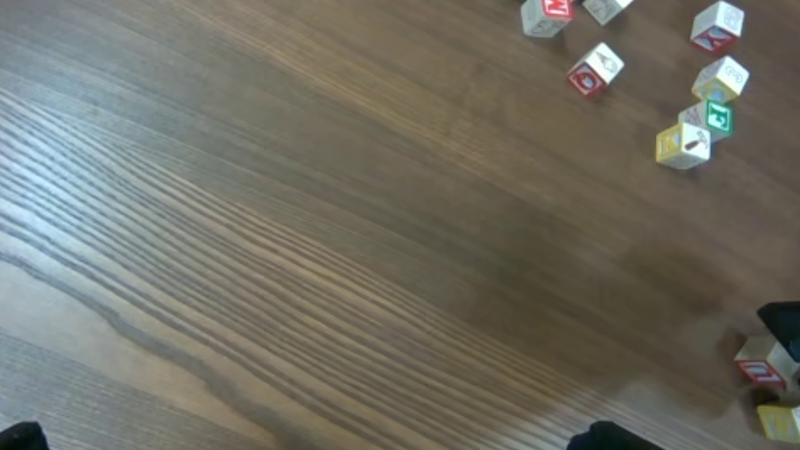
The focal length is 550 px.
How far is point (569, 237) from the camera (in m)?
0.473
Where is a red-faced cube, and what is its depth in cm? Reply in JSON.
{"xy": [548, 5], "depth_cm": 48.3}
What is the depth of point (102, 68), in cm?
42.0
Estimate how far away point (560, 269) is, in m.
0.465
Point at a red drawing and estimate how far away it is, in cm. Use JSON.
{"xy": [582, 76], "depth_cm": 49.4}
